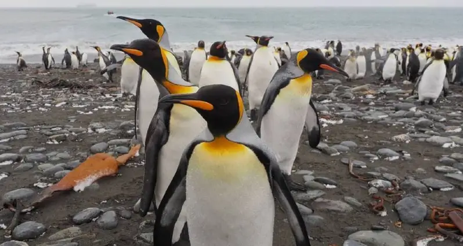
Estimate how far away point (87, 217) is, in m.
3.22
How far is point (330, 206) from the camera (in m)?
3.45
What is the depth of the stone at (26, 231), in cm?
297.5
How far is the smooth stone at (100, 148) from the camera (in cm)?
494.5
